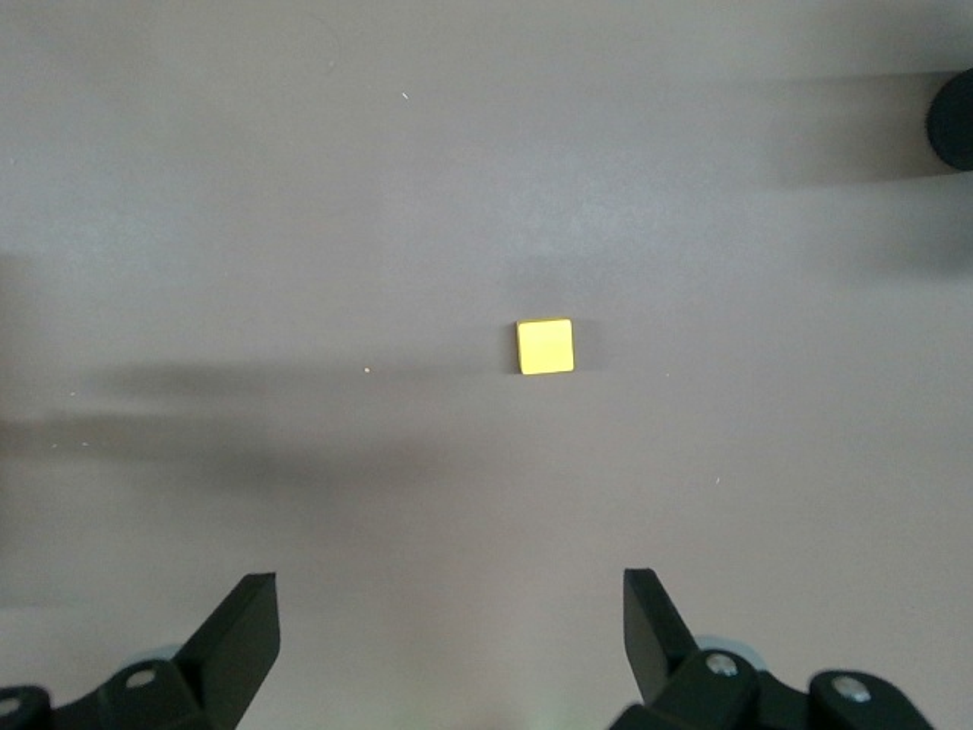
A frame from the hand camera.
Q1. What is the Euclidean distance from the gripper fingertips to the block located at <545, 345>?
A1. Roughly 0.413 m.

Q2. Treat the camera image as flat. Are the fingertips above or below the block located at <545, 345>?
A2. Below.

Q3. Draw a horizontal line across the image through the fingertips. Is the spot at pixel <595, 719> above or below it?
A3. Below.

